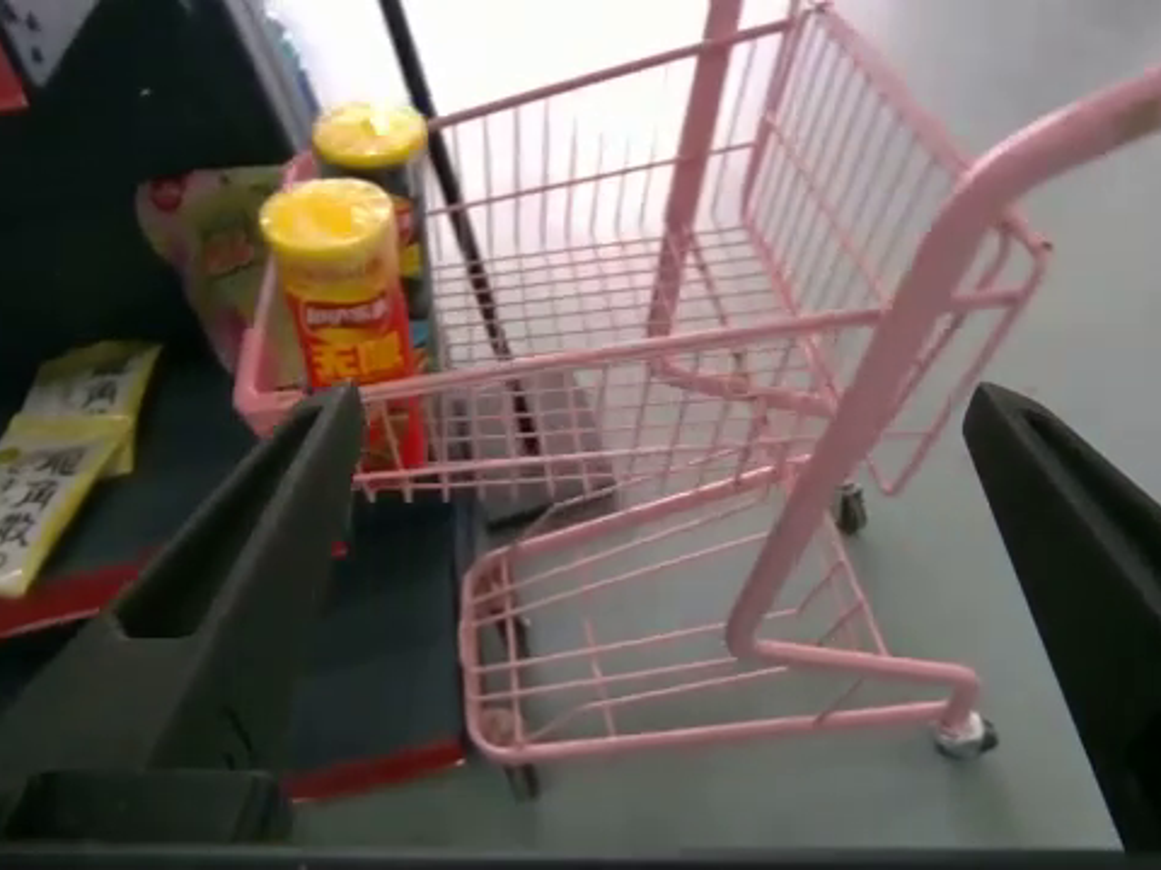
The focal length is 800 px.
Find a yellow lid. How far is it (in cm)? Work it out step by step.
Pixel: (368, 136)
Endpoints: (313, 135), (426, 135)
Size in pixels = 426 - 313 = 113 px
True size ≈ 6.8 cm
Depth = focal length × true size / size in pixels = 800 × 6.8 / 113 = 48.1 cm
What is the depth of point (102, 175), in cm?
74.3
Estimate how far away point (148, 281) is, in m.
0.823
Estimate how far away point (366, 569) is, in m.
1.098
